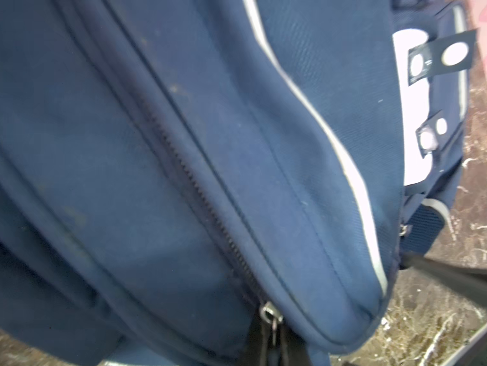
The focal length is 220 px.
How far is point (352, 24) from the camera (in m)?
0.093
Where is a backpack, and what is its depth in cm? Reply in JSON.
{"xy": [217, 154], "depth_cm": 6.1}
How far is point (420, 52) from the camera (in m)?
0.164
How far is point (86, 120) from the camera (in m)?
0.067
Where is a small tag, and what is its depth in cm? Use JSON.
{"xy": [444, 55], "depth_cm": 16.6}
